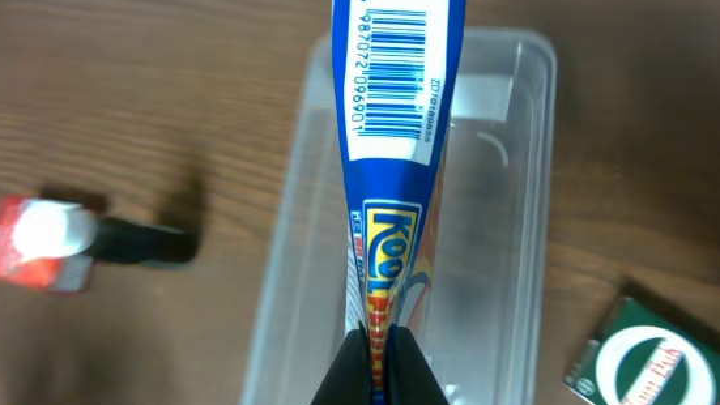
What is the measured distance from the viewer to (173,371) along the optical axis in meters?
0.332

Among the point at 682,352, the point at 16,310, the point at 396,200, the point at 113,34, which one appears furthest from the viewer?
the point at 113,34

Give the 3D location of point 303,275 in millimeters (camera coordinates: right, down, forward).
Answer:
(-42, 55, 321)

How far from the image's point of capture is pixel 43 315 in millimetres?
377

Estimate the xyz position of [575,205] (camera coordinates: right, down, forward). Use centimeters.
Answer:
(14.6, 0.2, 27.9)

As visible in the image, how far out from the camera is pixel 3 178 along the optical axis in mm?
428

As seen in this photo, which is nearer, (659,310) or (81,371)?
(659,310)

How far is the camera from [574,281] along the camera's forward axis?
0.269 metres

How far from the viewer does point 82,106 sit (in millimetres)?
422

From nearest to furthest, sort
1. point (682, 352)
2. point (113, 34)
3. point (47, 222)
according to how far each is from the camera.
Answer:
point (682, 352), point (47, 222), point (113, 34)

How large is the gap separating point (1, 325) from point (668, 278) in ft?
1.740

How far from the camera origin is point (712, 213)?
25.5 cm

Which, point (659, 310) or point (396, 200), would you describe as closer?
point (396, 200)

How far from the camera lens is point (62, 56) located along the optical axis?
1.460ft

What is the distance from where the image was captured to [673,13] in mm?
289

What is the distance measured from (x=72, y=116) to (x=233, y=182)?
19.8 centimetres

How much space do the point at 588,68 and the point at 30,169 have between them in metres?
0.502

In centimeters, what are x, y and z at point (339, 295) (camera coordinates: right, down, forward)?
(-1.5, 6.8, 31.0)

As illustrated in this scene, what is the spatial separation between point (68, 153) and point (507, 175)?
0.399m

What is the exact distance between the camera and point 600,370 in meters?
0.233

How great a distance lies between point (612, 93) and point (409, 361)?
0.289m

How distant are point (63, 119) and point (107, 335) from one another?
21.8cm

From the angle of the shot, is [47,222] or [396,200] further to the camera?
[47,222]
